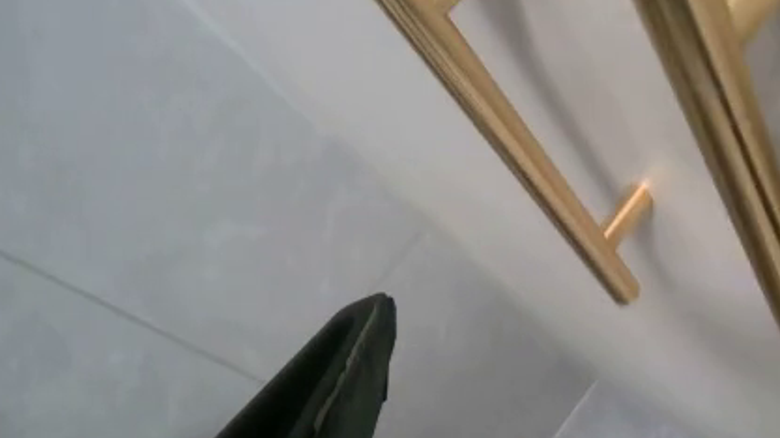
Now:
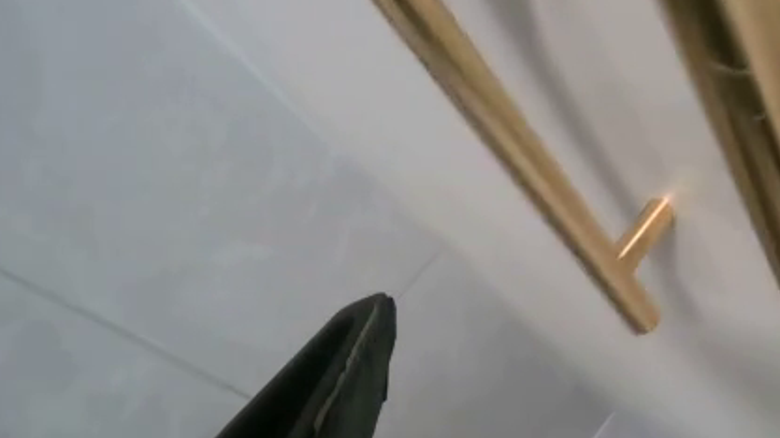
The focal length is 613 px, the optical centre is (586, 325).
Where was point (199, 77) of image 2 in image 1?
[186, 59]
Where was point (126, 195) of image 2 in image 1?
[118, 177]
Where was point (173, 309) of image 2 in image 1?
[167, 289]
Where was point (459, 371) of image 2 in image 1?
[447, 344]
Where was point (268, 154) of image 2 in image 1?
[257, 135]
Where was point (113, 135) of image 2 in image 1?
[103, 118]
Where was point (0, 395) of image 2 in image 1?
[1, 376]
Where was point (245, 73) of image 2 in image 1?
[233, 55]
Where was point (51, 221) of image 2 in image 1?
[45, 204]
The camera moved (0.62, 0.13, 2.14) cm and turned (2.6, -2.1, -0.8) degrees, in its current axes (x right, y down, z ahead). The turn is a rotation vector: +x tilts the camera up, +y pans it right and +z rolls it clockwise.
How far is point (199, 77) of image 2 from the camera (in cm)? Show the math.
In image 1: (186, 59)
Lens distortion: small
Corrected for the turn = (186, 59) rotated by (-2.6, 2.1, 0.8) degrees = (228, 92)
Parallax in x = 228 - 199 = 29 px
Pixels from centre = 228 - 586 = -358 px
Depth = (focal length · move right - pixels from centre · move ahead) / parallax = (613 · 0.62 - (-358) · 2.14) / 29 = (380.06 - (-766.12)) / 29 = 1146.18 / 29 = 39.5 cm
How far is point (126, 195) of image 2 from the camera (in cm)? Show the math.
In image 1: (118, 177)
Lens distortion: small
Corrected for the turn = (118, 177) rotated by (-2.6, 2.1, 0.8) degrees = (159, 204)
Parallax in x = 159 - 126 = 33 px
Pixels from centre = 159 - 586 = -427 px
Depth = (focal length · move right - pixels from centre · move ahead) / parallax = (613 · 0.62 - (-427) · 2.14) / 33 = (380.06 - (-913.78)) / 33 = 1293.84 / 33 = 39.2 cm
